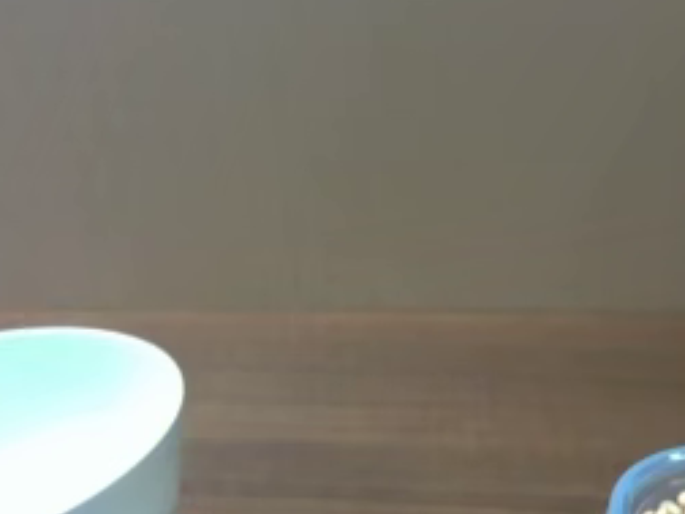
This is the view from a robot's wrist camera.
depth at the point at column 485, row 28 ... 0.57m
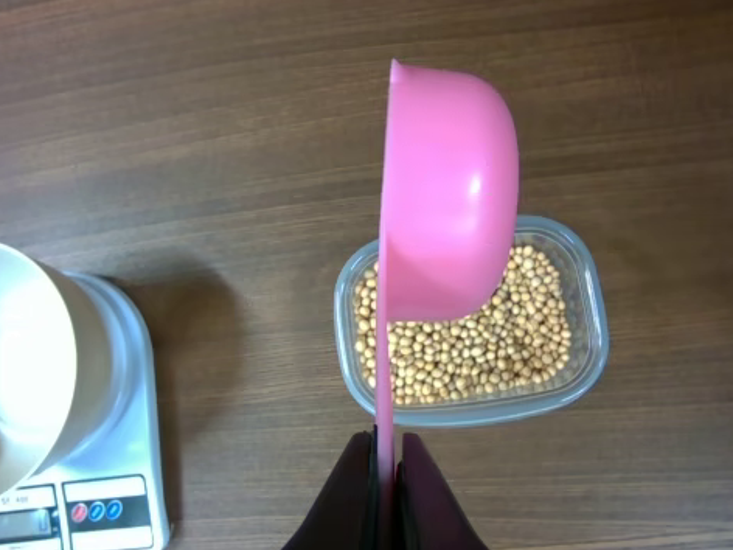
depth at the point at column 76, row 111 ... 0.45m
